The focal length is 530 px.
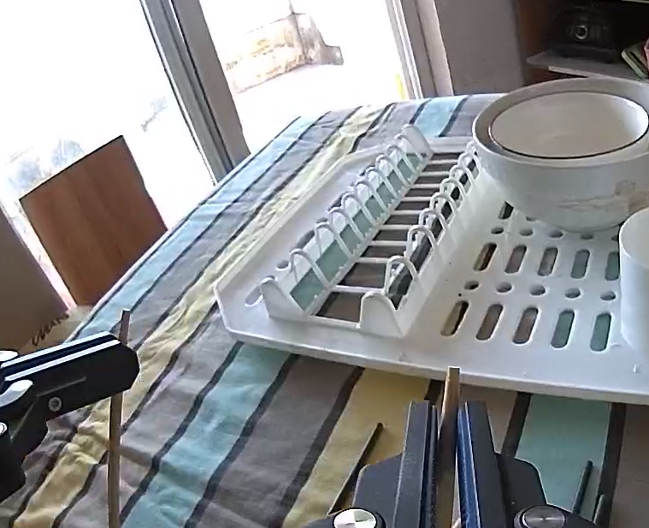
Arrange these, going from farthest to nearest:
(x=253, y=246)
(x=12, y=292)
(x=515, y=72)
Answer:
(x=515, y=72), (x=12, y=292), (x=253, y=246)

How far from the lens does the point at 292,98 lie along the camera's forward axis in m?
2.359

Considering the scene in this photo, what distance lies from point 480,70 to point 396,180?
3.898ft

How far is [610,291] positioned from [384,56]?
146.3 centimetres

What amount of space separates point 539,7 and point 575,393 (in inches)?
62.22

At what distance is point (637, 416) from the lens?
0.737 feet

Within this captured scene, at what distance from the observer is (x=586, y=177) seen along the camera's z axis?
28.4 cm

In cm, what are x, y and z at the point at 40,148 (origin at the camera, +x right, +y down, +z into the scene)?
(-70.5, -27.7, 113.1)

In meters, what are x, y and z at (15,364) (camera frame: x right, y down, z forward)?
(-0.115, 0.034, 0.167)

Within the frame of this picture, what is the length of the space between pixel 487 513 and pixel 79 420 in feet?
1.258

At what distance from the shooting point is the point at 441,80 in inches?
58.40

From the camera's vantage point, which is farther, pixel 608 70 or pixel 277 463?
pixel 608 70

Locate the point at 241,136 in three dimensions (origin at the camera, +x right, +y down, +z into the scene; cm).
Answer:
(-22.1, -32.4, 132.2)

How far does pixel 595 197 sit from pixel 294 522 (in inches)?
10.19

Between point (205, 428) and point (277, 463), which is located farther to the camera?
point (205, 428)

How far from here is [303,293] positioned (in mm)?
374

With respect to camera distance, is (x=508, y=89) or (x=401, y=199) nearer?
(x=401, y=199)

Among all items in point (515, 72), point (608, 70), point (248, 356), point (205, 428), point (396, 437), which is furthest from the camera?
point (515, 72)

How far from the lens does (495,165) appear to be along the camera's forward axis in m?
0.329

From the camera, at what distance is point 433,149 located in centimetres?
52.0

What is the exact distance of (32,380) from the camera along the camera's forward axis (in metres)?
0.157

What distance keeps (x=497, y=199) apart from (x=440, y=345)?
16.7 centimetres

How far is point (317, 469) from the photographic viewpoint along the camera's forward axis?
0.273 m
